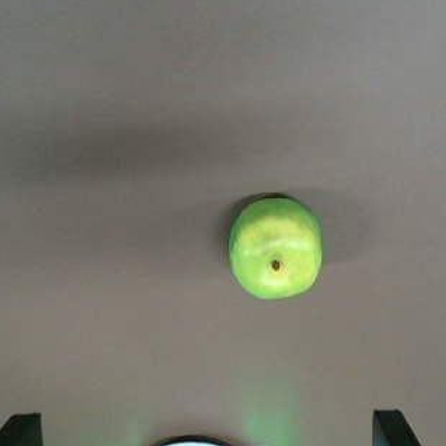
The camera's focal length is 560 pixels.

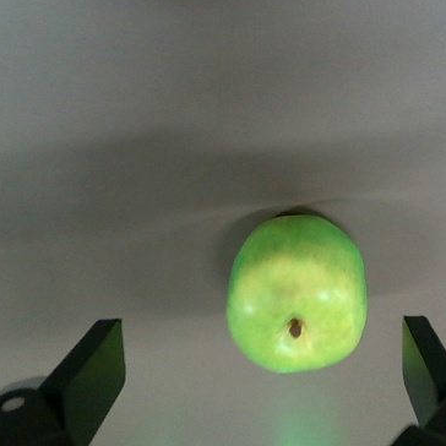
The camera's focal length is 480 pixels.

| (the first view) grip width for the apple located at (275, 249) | 7 centimeters. |
